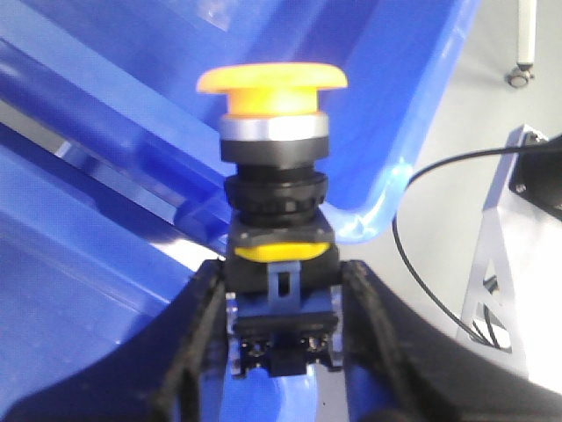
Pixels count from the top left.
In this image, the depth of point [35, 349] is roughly 271 mm.
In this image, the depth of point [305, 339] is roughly 114 mm.
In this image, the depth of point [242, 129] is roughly 100 mm.
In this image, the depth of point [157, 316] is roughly 88 mm.
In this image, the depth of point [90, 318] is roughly 286 mm.
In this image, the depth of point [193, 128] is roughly 178 mm.
